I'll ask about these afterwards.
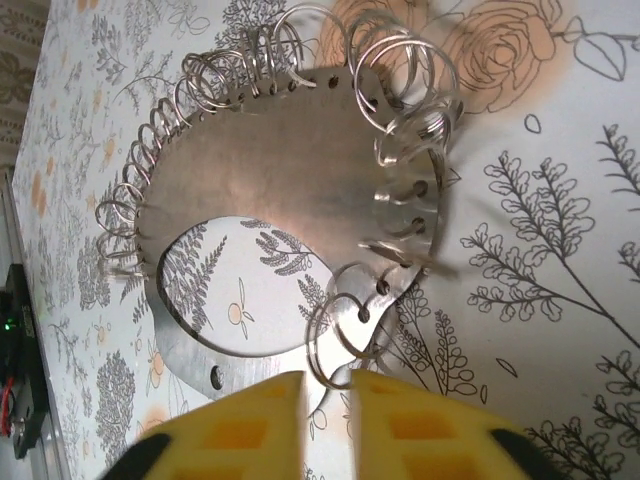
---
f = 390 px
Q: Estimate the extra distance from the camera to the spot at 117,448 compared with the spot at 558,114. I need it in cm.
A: 13.3 cm
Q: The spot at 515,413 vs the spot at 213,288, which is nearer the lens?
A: the spot at 515,413
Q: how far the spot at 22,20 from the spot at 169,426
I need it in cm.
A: 62.9 cm
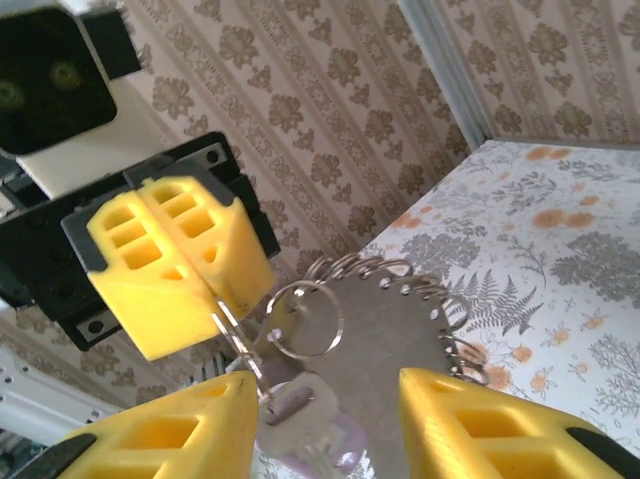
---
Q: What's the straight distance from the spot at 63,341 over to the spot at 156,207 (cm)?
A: 73.1 cm
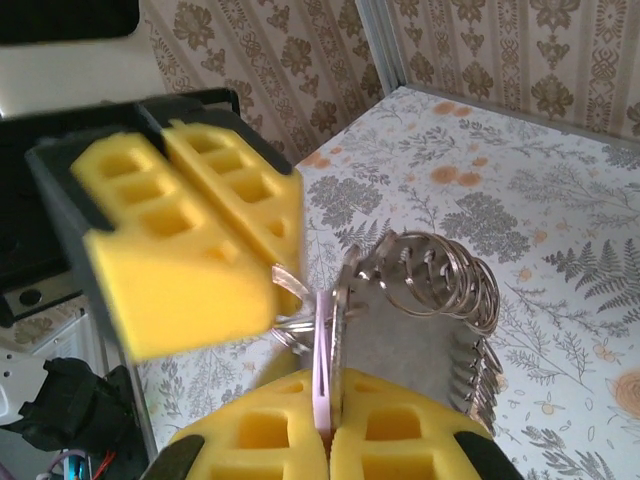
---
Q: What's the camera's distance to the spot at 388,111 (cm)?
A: 78.1 cm
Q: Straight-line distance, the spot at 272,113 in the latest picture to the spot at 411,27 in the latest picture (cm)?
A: 31.3 cm
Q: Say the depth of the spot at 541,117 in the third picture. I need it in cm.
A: 61.8 cm
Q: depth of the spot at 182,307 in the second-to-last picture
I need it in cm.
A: 10.7 cm
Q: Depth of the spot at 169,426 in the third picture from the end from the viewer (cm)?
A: 6.6 cm
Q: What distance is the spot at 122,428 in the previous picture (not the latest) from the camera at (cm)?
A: 6.5 cm
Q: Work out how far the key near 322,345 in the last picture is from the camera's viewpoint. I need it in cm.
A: 6.5 cm
